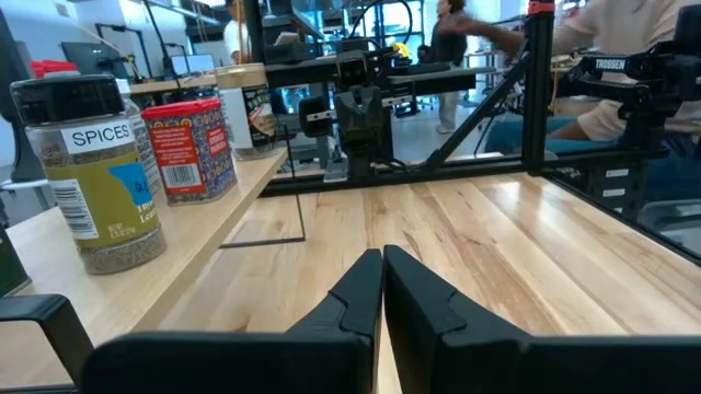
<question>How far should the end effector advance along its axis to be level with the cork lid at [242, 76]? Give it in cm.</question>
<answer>35.9cm.</answer>
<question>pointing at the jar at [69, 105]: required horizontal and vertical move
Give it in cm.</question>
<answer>Left: 15.8cm and up: 4.0cm.</answer>
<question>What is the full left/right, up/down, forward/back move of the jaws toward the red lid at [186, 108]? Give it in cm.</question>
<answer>Left: 14.6cm, up: 2.8cm and forward: 19.7cm.</answer>
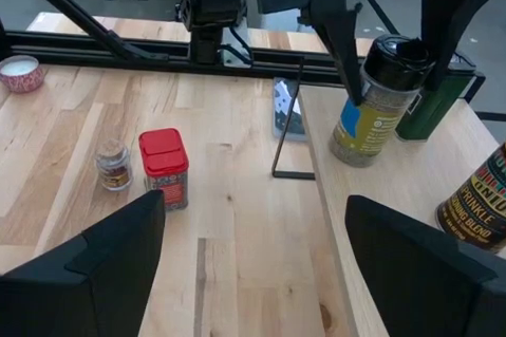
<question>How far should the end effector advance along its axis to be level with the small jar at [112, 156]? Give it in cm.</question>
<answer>27.5cm.</answer>
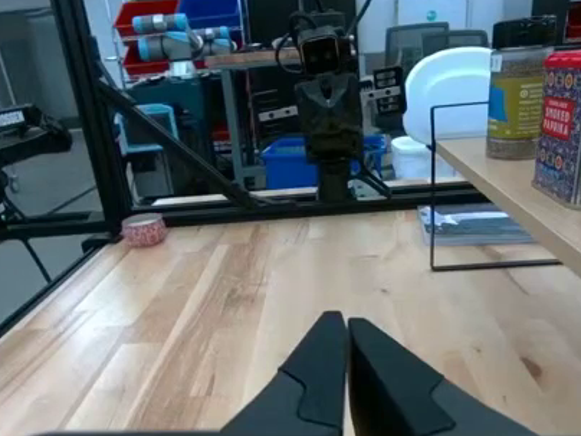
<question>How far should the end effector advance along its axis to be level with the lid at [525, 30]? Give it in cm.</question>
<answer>28.4cm.</answer>
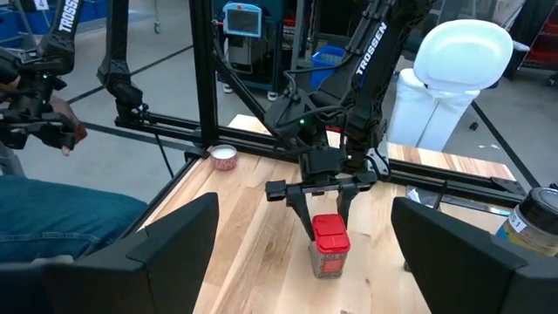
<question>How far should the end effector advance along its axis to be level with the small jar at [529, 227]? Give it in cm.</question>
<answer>12.3cm.</answer>
